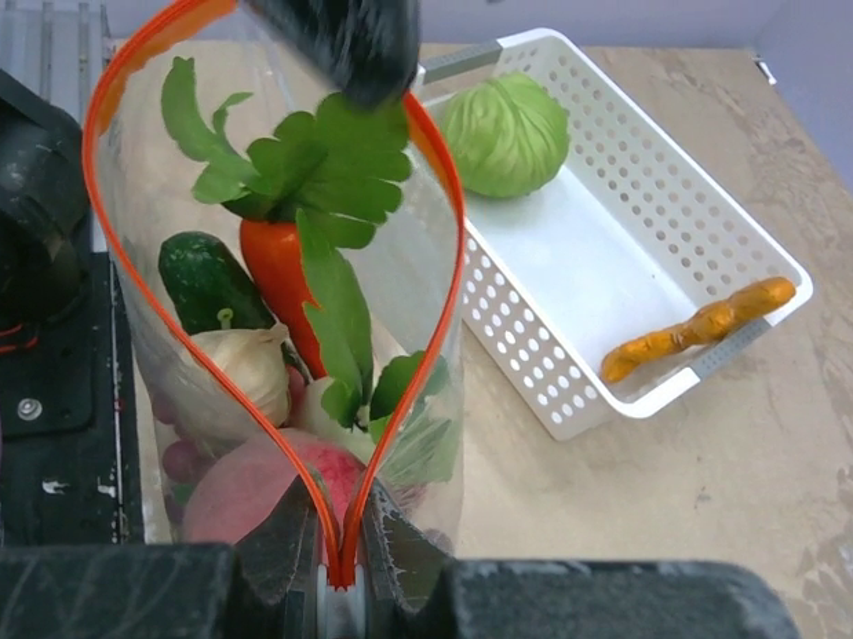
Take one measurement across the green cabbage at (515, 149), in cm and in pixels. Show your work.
Actual size ≈ 9.2 cm
Edge pixels: (486, 81), (534, 192)
Apparent size = sqrt((534 - 486)^2 + (192 - 81)^2) = 121 px
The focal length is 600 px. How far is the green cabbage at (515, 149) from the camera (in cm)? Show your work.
Distance from the camera = focal length * actual size / apparent size = 600 * 9.2 / 121 = 45.6 cm
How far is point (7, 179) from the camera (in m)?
0.28
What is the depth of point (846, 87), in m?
0.62
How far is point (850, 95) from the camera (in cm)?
62.2
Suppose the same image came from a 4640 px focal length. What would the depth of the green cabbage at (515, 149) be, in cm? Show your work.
Distance from the camera = focal length * actual size / apparent size = 4640 * 9.2 / 121 = 352.8 cm
